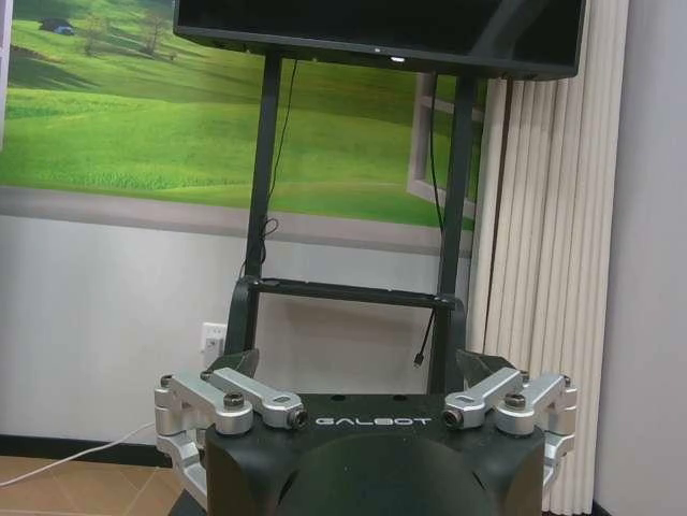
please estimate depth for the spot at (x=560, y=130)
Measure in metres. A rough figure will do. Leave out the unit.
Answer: 1.11
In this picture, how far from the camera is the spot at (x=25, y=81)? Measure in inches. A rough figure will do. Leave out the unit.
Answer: 46
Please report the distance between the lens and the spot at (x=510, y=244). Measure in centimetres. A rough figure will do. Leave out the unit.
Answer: 110
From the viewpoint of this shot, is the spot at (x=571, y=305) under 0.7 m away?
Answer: nope
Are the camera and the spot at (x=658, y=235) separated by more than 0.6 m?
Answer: yep
